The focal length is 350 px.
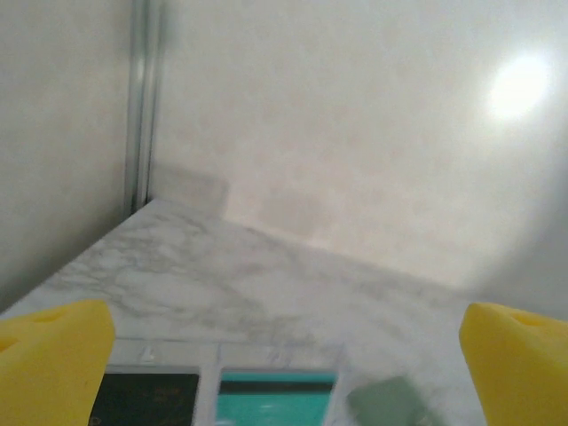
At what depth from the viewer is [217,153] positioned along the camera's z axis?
0.549 metres

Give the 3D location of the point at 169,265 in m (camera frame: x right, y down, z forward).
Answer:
(-0.151, 0.072, 0.461)

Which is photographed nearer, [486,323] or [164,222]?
[486,323]

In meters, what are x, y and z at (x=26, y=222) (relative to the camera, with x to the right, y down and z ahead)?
(-0.288, 0.012, 0.386)

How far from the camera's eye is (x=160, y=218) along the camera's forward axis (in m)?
0.548

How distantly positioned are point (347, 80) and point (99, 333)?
0.453 m

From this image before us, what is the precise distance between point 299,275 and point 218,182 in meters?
0.201

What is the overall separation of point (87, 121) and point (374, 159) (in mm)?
389

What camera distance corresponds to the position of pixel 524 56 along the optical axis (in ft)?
1.370

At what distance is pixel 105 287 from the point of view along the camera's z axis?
402 mm

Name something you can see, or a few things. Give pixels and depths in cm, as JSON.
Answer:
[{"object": "dark card", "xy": [146, 400], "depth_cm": 22.5}, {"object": "teal card", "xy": [276, 398], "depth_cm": 24.9}]

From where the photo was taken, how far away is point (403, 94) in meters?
0.462

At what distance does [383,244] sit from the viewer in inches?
22.15

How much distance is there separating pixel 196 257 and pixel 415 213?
0.333 meters

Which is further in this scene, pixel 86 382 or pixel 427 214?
pixel 427 214

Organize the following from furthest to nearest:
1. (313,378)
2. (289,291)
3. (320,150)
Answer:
(320,150), (289,291), (313,378)

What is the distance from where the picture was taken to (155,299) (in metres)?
0.406

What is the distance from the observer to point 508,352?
75 mm
